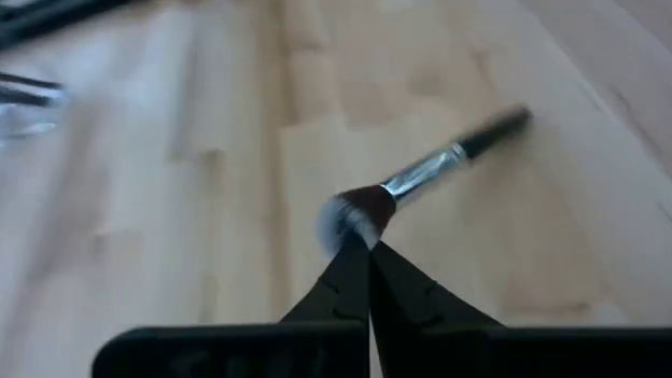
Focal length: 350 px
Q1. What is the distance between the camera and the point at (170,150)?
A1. In this image, the depth of the point at (170,150) is roughly 25.0 centimetres.

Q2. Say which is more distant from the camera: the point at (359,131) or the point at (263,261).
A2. In this photo, of the point at (359,131) and the point at (263,261), the more distant one is the point at (359,131).

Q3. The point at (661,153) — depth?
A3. The distance from the camera to the point at (661,153) is 15.7 centimetres.

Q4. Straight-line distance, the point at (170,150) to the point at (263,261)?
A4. The vector from the point at (170,150) to the point at (263,261) has a length of 12.4 centimetres.

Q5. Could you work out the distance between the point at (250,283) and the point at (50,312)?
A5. The point at (250,283) and the point at (50,312) sit about 12.7 centimetres from each other.

